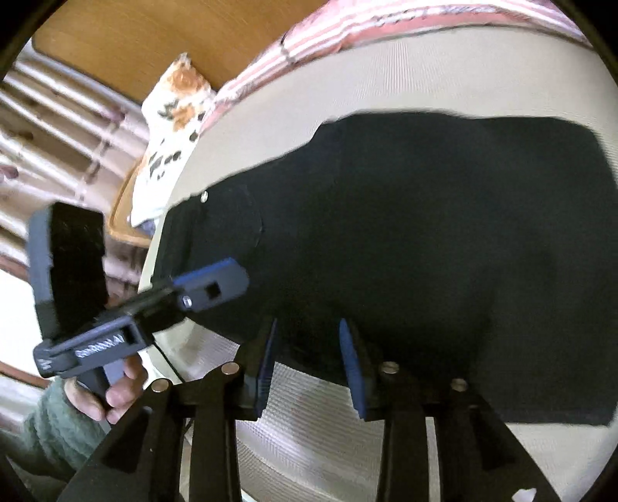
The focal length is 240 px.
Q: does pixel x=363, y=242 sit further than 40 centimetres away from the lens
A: no
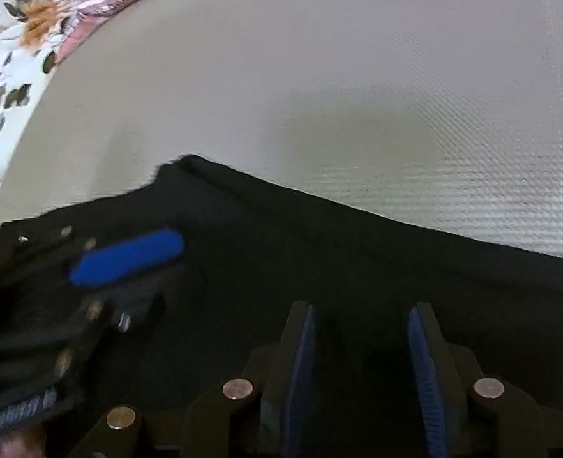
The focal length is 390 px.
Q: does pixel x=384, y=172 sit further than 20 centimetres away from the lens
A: no
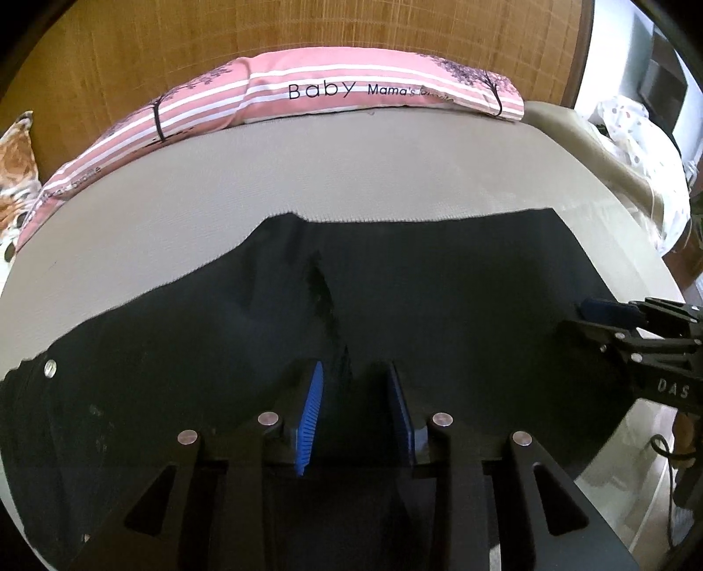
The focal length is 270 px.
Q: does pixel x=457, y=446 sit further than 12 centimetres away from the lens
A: no
